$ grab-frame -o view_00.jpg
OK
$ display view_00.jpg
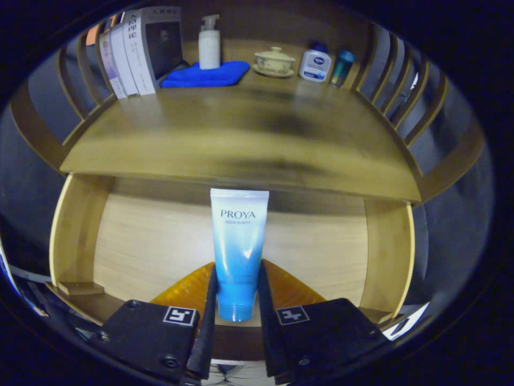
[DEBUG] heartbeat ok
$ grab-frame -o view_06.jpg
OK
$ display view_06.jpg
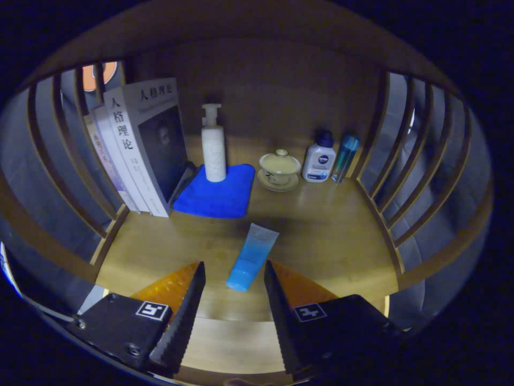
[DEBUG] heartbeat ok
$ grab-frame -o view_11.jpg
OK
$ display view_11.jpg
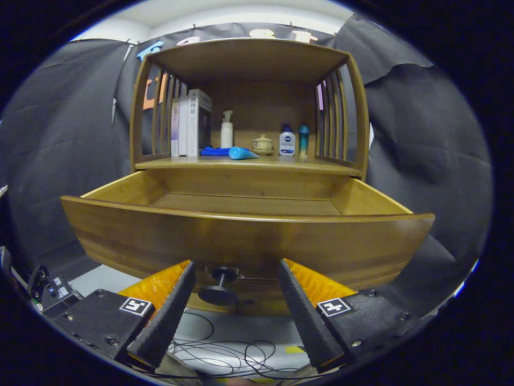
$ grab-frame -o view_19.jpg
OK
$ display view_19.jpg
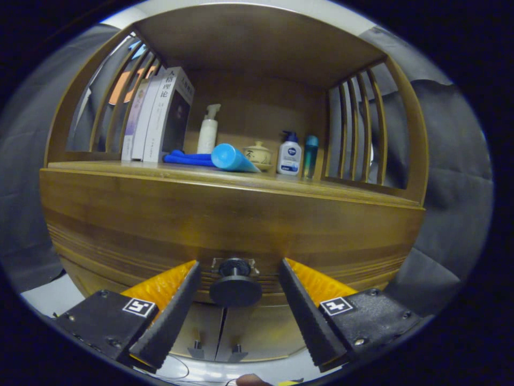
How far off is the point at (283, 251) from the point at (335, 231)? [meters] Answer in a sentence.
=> Measured in 3D, the distance from the point at (335, 231) to the point at (283, 251) is 0.054 meters.
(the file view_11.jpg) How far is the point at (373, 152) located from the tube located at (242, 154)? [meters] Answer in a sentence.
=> As the crow flies, the point at (373, 152) to the tube located at (242, 154) is 0.888 meters.
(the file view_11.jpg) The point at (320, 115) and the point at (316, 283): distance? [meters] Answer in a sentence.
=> The Euclidean distance from the point at (320, 115) to the point at (316, 283) measures 0.668 meters.
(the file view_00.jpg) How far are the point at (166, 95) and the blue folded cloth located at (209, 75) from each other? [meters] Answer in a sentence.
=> Taking depth into account, the point at (166, 95) and the blue folded cloth located at (209, 75) are 0.082 meters apart.
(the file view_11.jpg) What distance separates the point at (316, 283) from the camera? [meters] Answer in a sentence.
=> The estimated depth of the point at (316, 283) from the camera is 0.099 meters.
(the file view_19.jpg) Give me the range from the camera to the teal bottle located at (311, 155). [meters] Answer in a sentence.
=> Along the camera's viewing axis, the teal bottle located at (311, 155) is 0.486 meters out.
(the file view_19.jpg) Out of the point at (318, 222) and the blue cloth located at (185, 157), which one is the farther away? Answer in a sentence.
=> Out of the point at (318, 222) and the blue cloth located at (185, 157), the one further from the camera is the blue cloth located at (185, 157).
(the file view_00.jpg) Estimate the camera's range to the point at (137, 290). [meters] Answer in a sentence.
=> Looking through the camera, the point at (137, 290) is about 0.170 meters away.
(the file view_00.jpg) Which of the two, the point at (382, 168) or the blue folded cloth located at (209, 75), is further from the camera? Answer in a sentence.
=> Comparing the blue folded cloth located at (209, 75) and the point at (382, 168), the more distant object is the blue folded cloth located at (209, 75).
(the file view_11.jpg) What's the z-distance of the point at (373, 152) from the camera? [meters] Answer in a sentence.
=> The point at (373, 152) lies at roughly 0.846 meters from the camera.
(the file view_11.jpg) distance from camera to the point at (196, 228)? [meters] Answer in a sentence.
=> The depth of the point at (196, 228) is 0.131 meters.
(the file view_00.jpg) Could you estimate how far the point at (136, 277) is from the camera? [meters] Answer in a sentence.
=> Along the camera's viewing axis, the point at (136, 277) is 0.180 meters out.
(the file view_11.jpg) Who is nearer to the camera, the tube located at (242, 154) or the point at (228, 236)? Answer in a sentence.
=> Between the tube located at (242, 154) and the point at (228, 236), the lens is nearest to the point at (228, 236).
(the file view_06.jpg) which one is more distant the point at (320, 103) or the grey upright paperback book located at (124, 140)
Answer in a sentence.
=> Of the pair the point at (320, 103) and the grey upright paperback book located at (124, 140), the one farther out is the point at (320, 103).
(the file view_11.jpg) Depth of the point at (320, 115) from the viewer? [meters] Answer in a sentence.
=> The z-distance from the camera to the point at (320, 115) is 0.578 meters.
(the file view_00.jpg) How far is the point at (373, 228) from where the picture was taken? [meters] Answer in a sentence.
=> The range from the camera to the point at (373, 228) is 0.249 meters.
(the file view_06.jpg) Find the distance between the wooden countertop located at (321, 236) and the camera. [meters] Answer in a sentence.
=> The distance from the camera to the wooden countertop located at (321, 236) is 0.276 meters.
